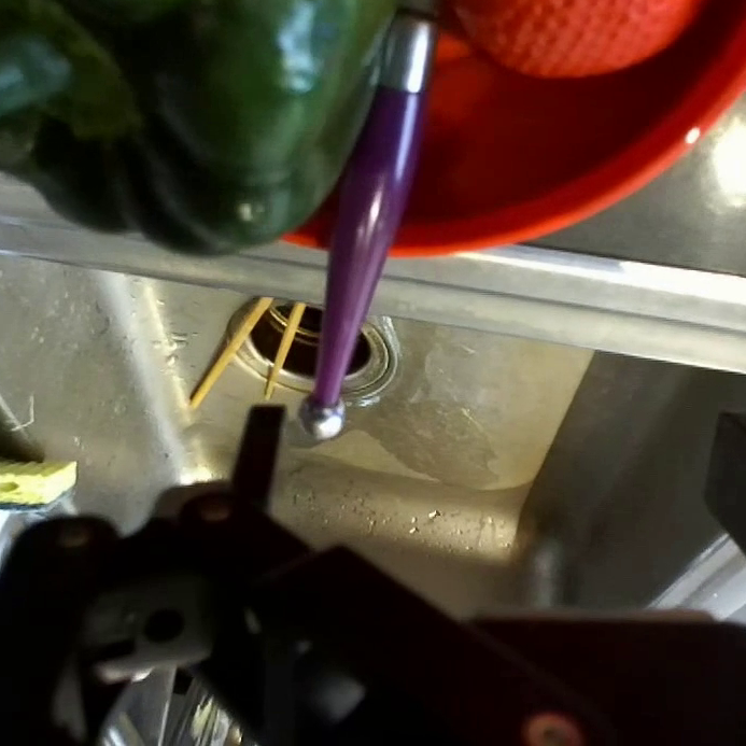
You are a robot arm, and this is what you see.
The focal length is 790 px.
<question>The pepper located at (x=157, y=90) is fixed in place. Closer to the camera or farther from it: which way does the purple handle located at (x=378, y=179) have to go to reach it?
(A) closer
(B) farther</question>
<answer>(A)</answer>
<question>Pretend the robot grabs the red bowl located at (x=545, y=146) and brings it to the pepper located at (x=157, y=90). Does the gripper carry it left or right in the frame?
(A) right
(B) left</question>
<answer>(B)</answer>
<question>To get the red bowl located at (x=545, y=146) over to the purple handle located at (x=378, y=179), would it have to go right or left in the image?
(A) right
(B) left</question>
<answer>(B)</answer>
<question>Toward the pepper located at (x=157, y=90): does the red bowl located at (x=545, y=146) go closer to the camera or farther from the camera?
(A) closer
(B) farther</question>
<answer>(A)</answer>
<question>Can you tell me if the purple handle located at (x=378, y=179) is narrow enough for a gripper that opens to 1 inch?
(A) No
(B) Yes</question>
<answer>(B)</answer>
